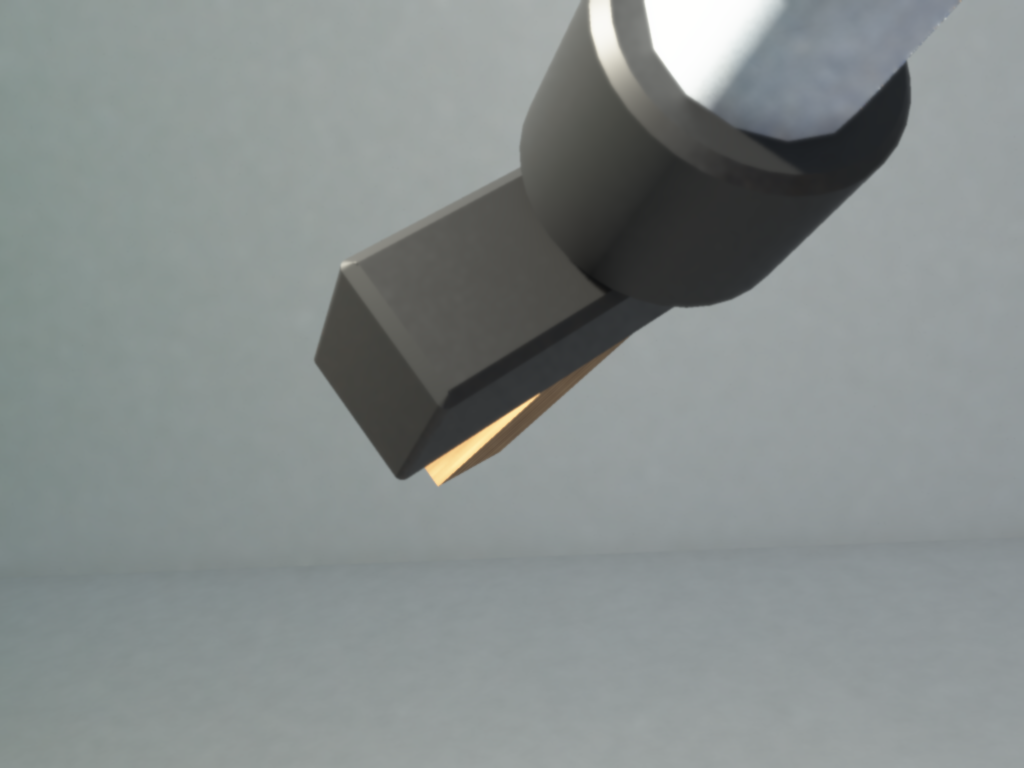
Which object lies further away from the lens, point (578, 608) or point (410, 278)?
point (578, 608)
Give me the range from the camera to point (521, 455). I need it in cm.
312.6
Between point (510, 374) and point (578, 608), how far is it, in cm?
267.3
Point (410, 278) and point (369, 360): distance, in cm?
2.5
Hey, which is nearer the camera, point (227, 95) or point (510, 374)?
point (510, 374)
